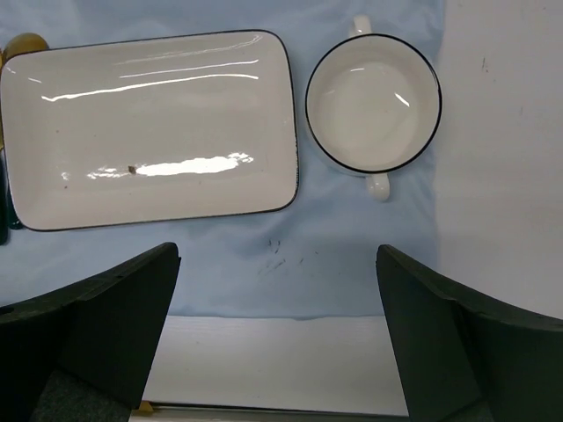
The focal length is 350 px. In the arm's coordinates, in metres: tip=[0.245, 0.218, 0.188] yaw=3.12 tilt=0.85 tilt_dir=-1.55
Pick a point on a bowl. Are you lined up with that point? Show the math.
Bowl: at (373, 102)
Spot straight below the gripper: (293, 225)
Error right in the image ~ 0.070 m
Error up in the image ~ 0.109 m
Image right, in the arm's axes = (cos(yaw), sin(yaw)) = (cos(3.12), sin(3.12)) = (-1.000, 0.022)
Image up, in the arm's axes = (-sin(yaw), cos(yaw)) = (-0.022, -1.000)
Move = error right * image right + error up * image up = 0.070 * (-1.000, 0.022) + 0.109 * (-0.022, -1.000) = (-0.072, -0.107) m
Goal = tip + move = (0.245, 0.218) + (-0.072, -0.107) = (0.173, 0.111) m
Length of the move = sqrt((-0.072)**2 + (-0.107)**2) = 0.129 m
Lined up (within 0.02 m)? 0.129 >= 0.02, so no
